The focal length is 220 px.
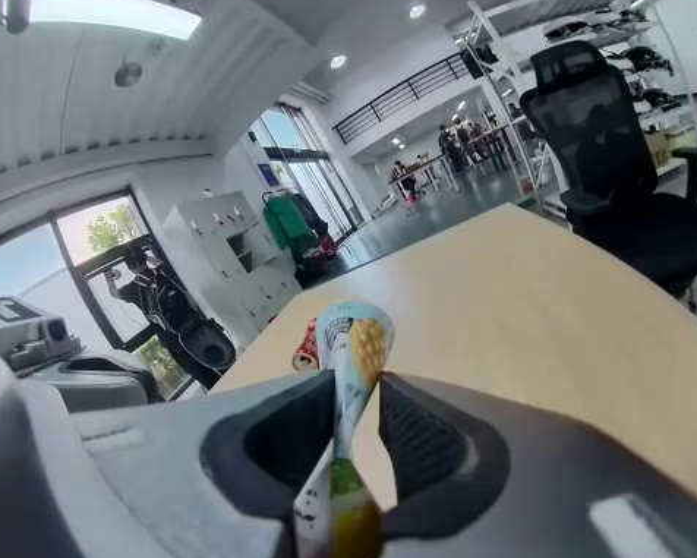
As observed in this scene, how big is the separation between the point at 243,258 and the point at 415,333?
2.24 metres

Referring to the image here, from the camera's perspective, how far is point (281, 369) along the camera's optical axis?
52.0 cm

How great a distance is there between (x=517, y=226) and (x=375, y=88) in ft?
19.86

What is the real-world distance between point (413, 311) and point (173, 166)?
10.025 feet

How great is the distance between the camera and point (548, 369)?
18.2 centimetres

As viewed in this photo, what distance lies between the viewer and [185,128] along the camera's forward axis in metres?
1.94

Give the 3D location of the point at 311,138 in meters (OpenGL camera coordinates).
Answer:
(-0.962, 3.482, -4.855)

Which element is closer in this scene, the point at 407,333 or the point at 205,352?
the point at 407,333

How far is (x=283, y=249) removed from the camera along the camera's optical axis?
10.394 ft

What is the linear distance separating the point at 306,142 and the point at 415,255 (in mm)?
5473

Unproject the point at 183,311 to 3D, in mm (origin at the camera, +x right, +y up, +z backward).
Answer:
(-1243, -256, -1462)

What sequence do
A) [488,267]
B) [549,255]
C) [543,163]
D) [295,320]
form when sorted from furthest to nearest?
[543,163]
[295,320]
[488,267]
[549,255]

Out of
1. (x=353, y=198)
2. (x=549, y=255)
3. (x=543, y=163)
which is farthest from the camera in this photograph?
(x=353, y=198)

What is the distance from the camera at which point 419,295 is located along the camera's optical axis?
485mm

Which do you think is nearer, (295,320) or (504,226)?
(504,226)

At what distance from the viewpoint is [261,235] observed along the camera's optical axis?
87.17 inches

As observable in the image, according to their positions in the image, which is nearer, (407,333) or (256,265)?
(407,333)

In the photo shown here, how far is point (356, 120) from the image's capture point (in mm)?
4777

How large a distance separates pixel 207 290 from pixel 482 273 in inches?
88.63

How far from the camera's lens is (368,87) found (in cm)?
439.3

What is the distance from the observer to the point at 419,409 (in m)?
0.07

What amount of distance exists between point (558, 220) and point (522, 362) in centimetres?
205.1

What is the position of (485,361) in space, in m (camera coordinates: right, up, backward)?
(0.175, -0.108, -0.249)
